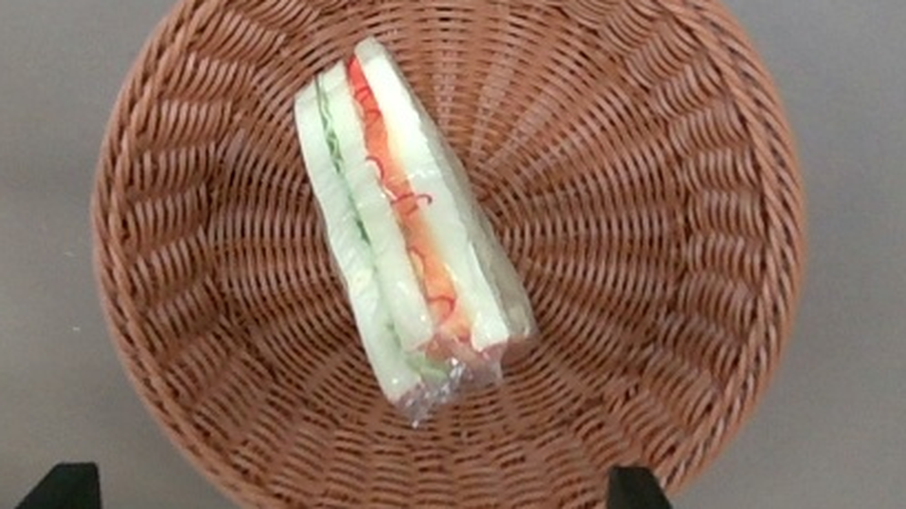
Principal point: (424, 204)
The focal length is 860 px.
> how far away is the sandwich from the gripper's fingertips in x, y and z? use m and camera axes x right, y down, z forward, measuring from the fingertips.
(0.004, -0.038, 0.140)
